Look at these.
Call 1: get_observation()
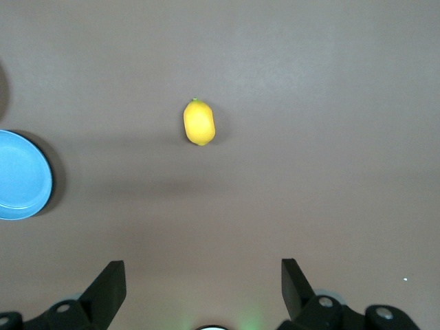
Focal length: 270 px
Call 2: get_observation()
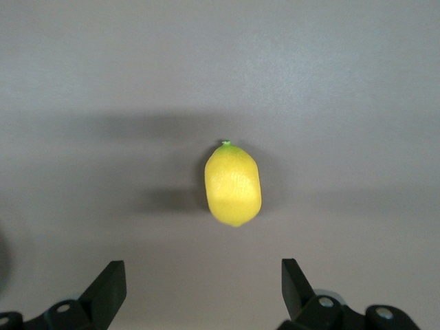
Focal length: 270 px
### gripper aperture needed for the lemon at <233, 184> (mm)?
Roughly 56 mm.

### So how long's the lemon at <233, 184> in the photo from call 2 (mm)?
Roughly 94 mm.

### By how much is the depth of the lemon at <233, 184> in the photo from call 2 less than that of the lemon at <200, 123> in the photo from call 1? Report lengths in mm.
236 mm.

